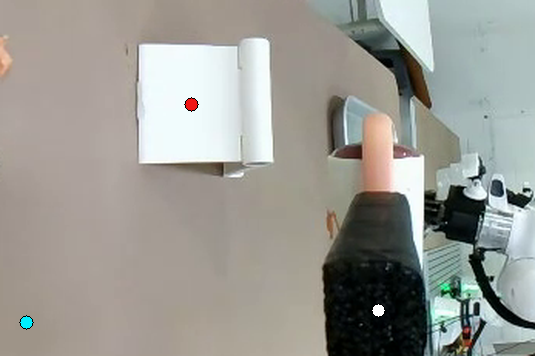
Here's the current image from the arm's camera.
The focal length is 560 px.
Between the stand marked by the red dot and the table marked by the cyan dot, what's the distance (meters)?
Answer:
Around 0.224 m.
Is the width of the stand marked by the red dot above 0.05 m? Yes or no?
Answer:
Yes.
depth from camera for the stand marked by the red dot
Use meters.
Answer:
Around 0.448 m.
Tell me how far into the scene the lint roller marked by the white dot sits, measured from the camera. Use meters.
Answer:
Around 0.091 m.
